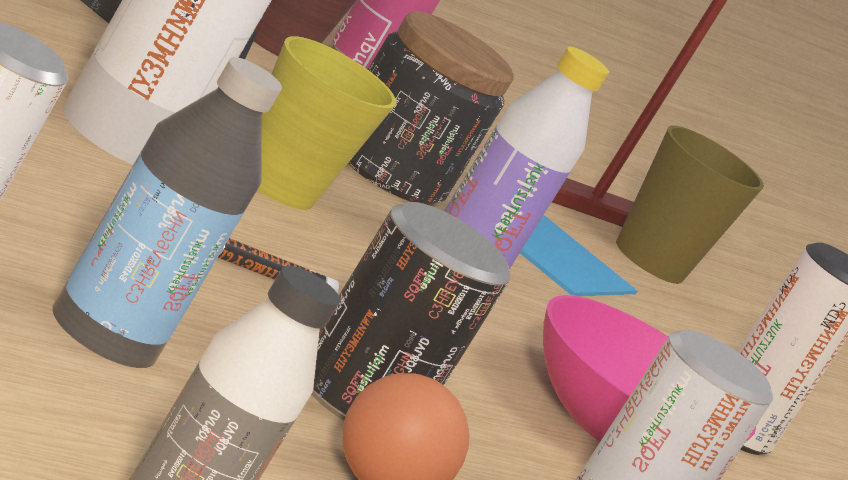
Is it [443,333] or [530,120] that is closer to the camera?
[443,333]

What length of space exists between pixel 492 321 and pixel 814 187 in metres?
0.809

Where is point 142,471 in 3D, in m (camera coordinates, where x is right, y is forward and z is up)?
(-0.127, 1.437, -0.105)

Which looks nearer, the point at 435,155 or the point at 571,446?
the point at 571,446

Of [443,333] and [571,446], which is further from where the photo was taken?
[571,446]

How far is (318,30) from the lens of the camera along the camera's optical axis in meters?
2.210

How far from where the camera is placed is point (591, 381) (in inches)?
72.47

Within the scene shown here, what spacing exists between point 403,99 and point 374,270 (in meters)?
0.390

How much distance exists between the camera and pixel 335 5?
2.200 metres

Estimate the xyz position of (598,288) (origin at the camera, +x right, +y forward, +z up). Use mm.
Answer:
(117, 2132, -33)

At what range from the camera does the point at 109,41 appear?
1.862 meters

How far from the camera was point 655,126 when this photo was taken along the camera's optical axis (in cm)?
260.7

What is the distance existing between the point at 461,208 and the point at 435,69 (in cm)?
11.8

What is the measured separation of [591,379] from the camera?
6.037ft

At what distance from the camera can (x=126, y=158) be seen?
1866 millimetres

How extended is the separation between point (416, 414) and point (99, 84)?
0.365m

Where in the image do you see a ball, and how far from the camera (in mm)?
[405, 430], 1600 mm

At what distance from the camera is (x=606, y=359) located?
1.956 m
